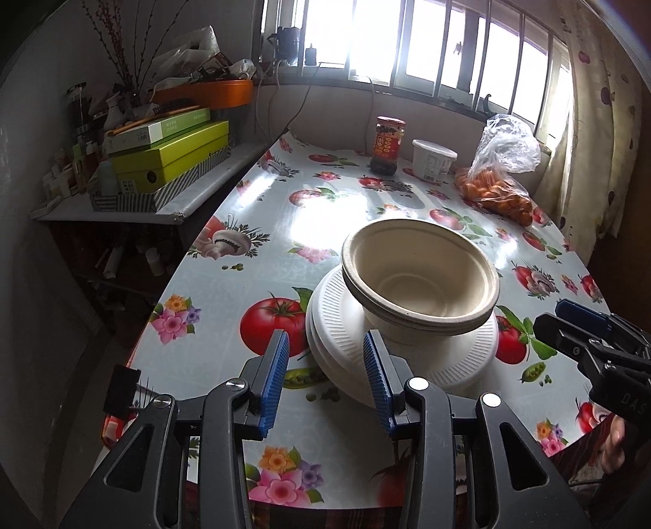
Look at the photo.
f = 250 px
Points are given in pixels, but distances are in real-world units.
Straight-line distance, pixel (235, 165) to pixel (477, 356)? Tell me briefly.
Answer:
Straight line: 0.605 m.
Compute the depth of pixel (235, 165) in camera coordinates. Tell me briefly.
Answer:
Close to 0.543 m.
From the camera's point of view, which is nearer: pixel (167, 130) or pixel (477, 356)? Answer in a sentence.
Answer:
The nearer one is pixel (477, 356).
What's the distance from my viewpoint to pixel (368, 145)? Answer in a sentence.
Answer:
Pixel (368, 145) sits about 0.690 m away.
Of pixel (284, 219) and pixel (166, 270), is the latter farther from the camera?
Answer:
Yes.
